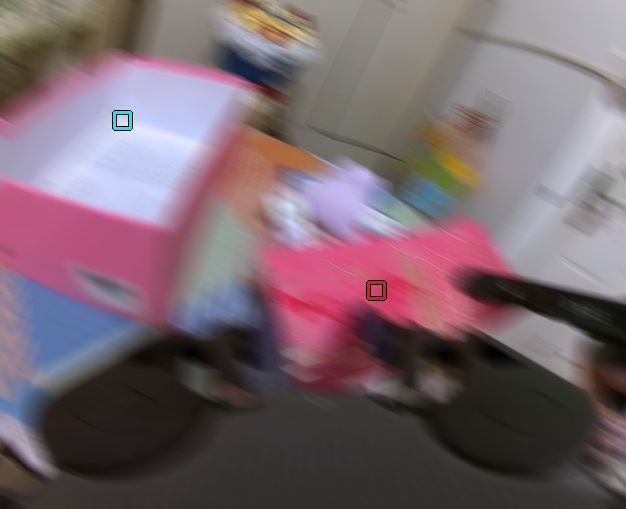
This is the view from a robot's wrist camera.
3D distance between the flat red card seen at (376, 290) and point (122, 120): 0.416 metres.
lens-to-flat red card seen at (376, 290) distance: 0.181 metres.
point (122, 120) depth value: 0.334 metres.
